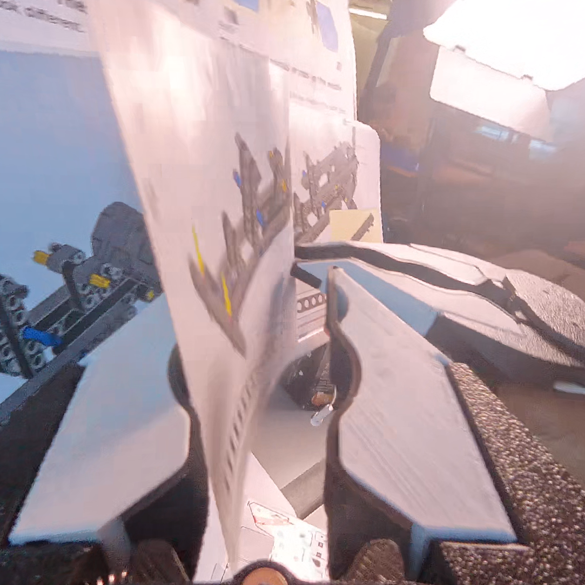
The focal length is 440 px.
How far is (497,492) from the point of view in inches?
2.66

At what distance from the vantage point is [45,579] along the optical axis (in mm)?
53

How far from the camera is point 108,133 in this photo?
0.484ft

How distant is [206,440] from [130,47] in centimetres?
7.7

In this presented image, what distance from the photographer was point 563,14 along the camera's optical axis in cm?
46.9

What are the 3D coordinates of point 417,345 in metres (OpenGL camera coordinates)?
(0.029, -0.013, -0.101)

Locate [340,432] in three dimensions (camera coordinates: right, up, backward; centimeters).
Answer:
(0.8, -2.6, -7.8)

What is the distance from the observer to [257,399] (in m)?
0.147

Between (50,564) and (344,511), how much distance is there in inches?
1.80

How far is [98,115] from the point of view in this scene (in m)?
0.145

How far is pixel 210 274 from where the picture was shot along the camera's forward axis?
105mm

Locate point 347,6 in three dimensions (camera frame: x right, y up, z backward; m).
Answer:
(0.036, 0.192, -0.312)

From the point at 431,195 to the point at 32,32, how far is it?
568mm

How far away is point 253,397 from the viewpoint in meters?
0.140

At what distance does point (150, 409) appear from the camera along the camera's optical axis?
80 millimetres
